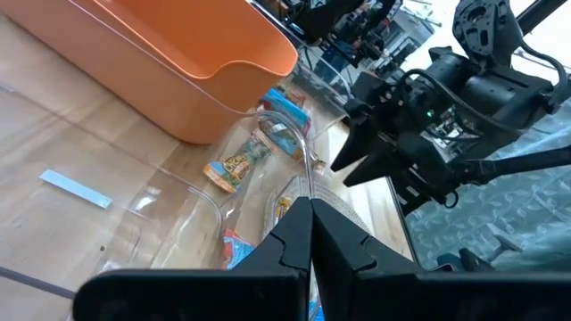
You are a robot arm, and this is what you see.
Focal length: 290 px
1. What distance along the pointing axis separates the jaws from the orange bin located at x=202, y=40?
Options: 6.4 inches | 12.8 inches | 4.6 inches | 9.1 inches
12.8 inches
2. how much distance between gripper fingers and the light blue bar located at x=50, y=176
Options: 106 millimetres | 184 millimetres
184 millimetres
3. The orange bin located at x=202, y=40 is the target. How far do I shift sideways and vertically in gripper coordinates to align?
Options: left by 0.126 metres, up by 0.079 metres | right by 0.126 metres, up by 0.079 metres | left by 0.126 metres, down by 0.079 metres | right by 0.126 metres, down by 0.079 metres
left by 0.126 metres, up by 0.079 metres
